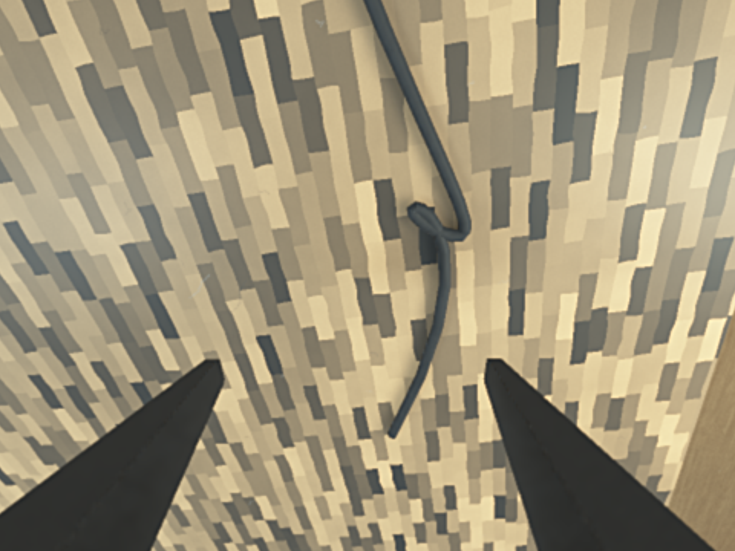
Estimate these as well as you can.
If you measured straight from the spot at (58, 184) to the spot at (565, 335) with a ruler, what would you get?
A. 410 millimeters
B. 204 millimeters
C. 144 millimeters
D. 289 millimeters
D.
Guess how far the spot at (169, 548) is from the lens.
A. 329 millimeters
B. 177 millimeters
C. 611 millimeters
A.
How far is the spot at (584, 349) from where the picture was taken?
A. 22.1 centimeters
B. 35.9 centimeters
A.
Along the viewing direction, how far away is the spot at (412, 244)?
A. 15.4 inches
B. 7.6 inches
B.
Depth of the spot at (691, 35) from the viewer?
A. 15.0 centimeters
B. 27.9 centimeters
A.
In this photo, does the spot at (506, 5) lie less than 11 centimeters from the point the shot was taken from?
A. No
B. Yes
A.
